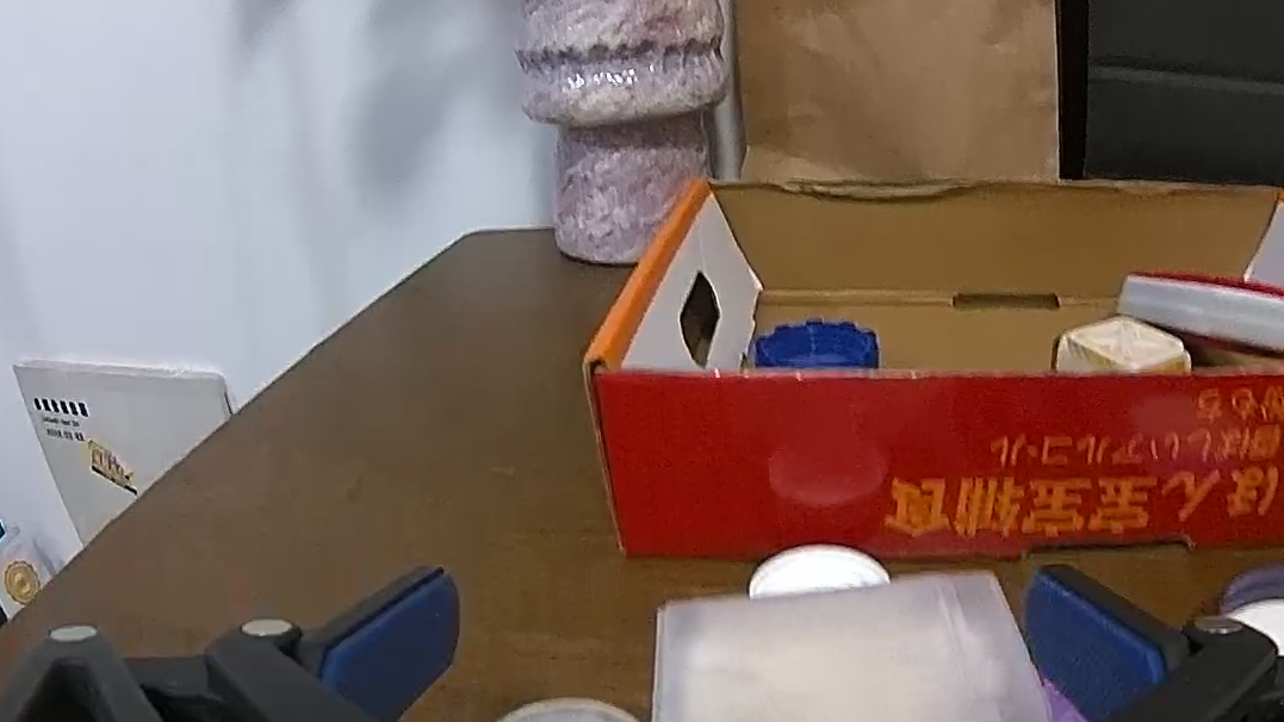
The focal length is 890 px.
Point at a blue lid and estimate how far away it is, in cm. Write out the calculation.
Pixel: (844, 341)
Edge pixels: (754, 344), (878, 344)
Apparent span = 878 - 754 = 124 px
Physical span ≈ 5.3 cm
Depth = focal length × physical span / apparent span = 890 × 5.3 / 124 = 38.0 cm
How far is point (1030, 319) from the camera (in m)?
0.45
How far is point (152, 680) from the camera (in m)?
0.08
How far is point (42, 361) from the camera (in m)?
0.86
